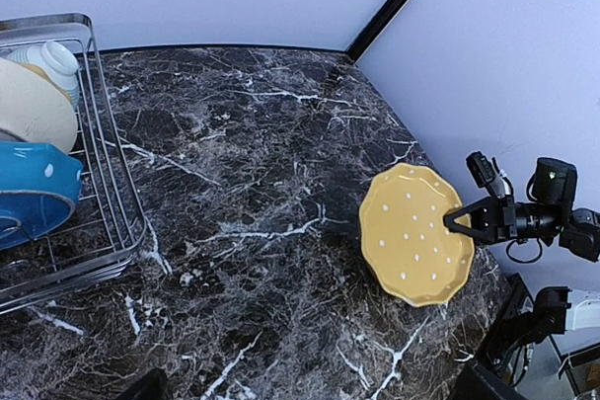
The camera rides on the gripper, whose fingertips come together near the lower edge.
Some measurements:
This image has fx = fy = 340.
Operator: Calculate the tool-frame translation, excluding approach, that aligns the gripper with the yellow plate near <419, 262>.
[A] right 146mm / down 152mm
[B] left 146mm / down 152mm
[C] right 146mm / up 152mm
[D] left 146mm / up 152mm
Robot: [A]
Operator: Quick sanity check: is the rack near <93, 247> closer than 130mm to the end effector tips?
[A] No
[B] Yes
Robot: [A]
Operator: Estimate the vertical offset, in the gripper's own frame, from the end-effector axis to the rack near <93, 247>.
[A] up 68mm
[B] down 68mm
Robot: [B]
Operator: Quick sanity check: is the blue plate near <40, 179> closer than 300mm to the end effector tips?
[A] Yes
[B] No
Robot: [A]
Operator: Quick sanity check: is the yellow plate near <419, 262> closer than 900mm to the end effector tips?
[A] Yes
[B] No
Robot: [A]
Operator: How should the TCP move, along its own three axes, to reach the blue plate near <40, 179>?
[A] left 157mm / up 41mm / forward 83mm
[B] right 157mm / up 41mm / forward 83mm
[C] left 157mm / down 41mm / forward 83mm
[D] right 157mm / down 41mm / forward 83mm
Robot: [A]
